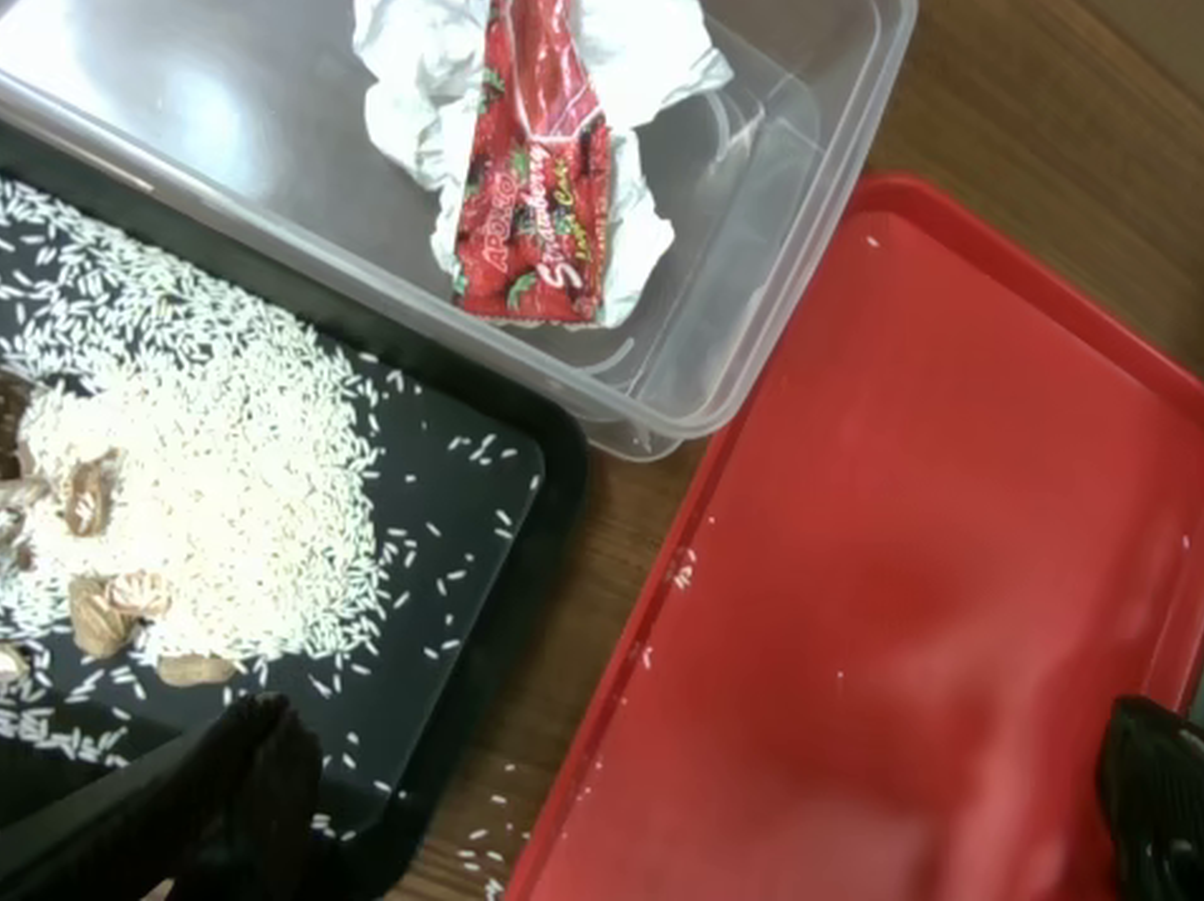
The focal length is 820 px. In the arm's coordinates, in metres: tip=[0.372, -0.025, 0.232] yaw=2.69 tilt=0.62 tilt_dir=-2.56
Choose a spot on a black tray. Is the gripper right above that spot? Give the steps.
Black tray: pixel (468, 513)
Where the gripper would land: (490, 569)
Error right in the image ≈ -0.008 m
Error up in the image ≈ 0.022 m
Image right, in the arm's axes = (cos(yaw), sin(yaw)) = (cos(2.69), sin(2.69)) = (-0.900, 0.436)
Image up, in the arm's axes = (-sin(yaw), cos(yaw)) = (-0.436, -0.900)
Move = error right × image right + error up × image up = -0.008 × (-0.900, 0.436) + 0.022 × (-0.436, -0.900) = (-0.002, -0.023) m
Goal = tip + move = (0.372, -0.025) + (-0.002, -0.023) = (0.370, -0.048) m
Distance to move = √((-0.002)² + (-0.023)²) = 0.023 m
Lined up (within 0.02 m)? 0.023 ≥ 0.02, so no
